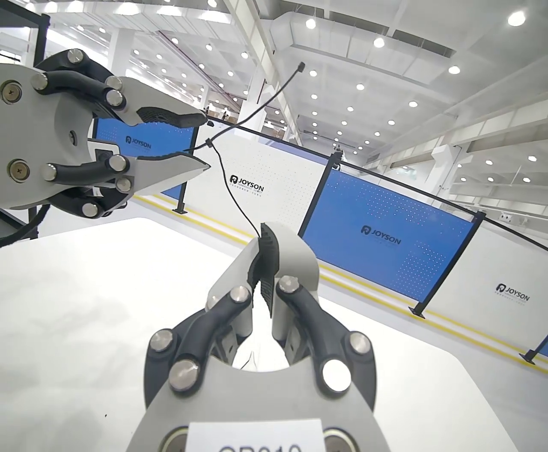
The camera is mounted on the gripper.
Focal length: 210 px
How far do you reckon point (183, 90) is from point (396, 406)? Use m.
8.44
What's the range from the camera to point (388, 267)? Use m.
2.07
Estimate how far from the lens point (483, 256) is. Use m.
1.84
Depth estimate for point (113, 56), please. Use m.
4.24
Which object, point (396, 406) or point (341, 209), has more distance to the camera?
point (341, 209)
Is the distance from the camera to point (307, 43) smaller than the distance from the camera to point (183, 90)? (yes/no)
yes
